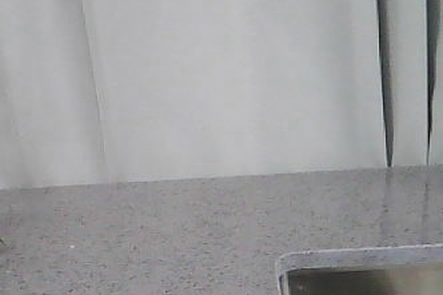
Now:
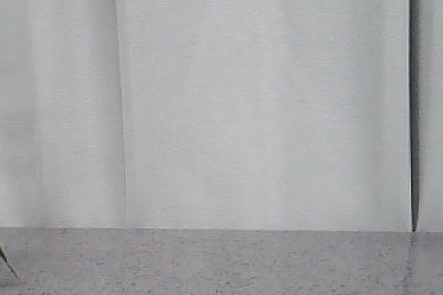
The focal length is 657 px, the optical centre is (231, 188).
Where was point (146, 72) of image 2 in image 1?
[113, 26]
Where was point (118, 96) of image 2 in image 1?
[87, 53]
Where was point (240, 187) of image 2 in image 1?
[217, 135]
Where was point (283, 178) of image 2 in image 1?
[259, 123]
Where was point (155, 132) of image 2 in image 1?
[128, 87]
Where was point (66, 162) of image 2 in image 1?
[41, 122]
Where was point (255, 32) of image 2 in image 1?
out of view
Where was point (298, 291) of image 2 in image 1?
[278, 238]
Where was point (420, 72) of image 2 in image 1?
[389, 8]
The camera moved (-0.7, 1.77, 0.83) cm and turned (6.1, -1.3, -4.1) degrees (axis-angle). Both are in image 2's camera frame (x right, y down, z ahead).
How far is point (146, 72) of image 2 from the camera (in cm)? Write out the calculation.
In image 1: (113, 26)
Lens distortion: small
Corrected for the turn = (113, 26) rotated by (-6.1, 1.3, 4.1) degrees = (140, 92)
Shift in y = 92 - 72 = 20 px
Pixels from centre = 92 - 188 = -96 px
Depth = (focal length * move down - pixels from centre * move ahead) / shift = (657 * 1.77 - (-96) * 0.83) / 20 = (1162.89 - (-79.68)) / 20 = 1242.57 / 20 = 62.1 cm
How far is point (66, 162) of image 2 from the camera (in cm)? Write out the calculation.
In image 1: (41, 122)
Lens distortion: small
Corrected for the turn = (41, 122) rotated by (-6.1, 1.3, 4.1) degrees = (61, 180)
Shift in y = 180 - 162 = 18 px
Pixels from centre = 180 - 188 = -8 px
Depth = (focal length * move down - pixels from centre * move ahead) / shift = (657 * 1.77 - (-8) * 0.83) / 18 = (1162.89 - (-6.64)) / 18 = 1169.53 / 18 = 65.0 cm
